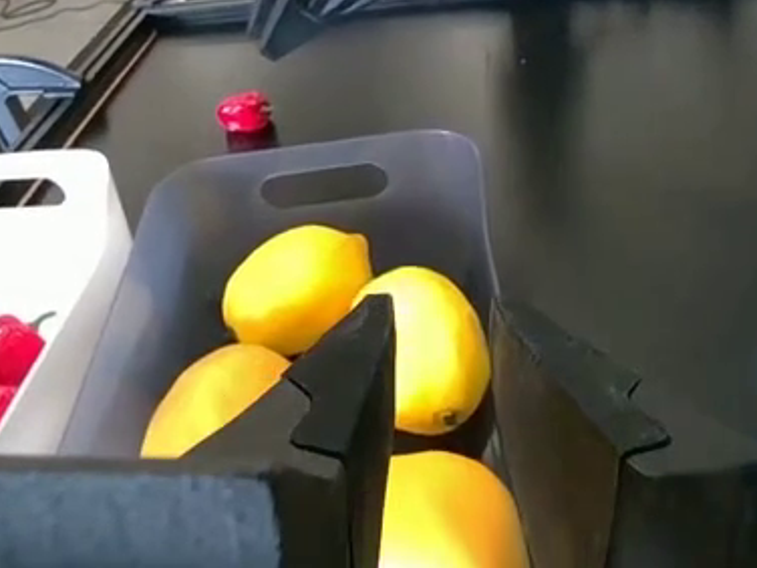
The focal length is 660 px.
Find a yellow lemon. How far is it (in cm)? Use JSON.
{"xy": [234, 373], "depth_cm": 22.0}
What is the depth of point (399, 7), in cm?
57.3
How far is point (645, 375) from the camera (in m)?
0.269
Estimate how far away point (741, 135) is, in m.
0.378
